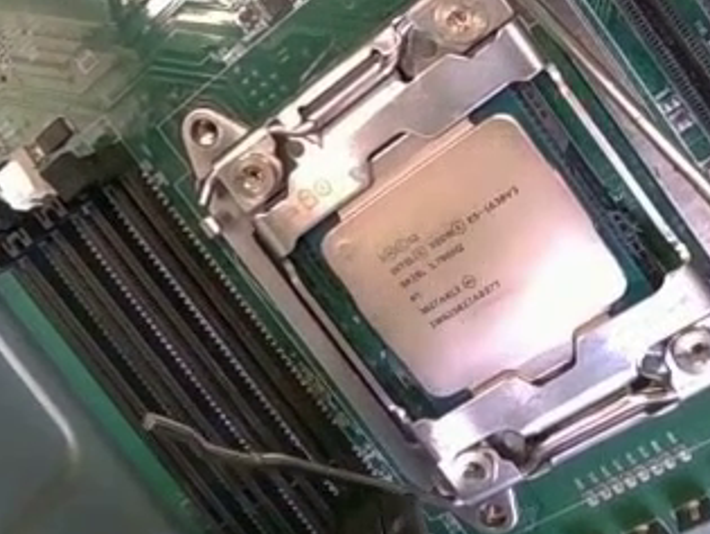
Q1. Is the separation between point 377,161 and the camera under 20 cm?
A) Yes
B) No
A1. A) Yes

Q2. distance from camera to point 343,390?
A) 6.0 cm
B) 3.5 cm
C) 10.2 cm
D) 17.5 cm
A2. D) 17.5 cm

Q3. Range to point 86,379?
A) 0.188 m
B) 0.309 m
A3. A) 0.188 m

